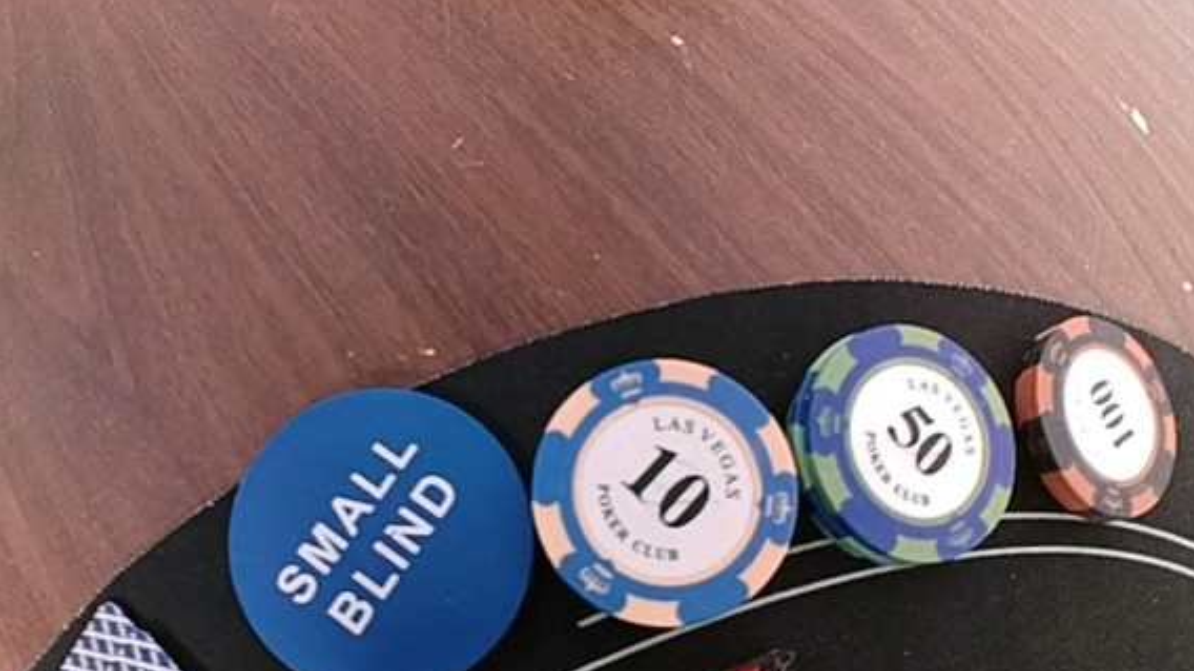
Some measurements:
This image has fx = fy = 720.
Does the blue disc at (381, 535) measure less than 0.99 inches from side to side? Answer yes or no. No.
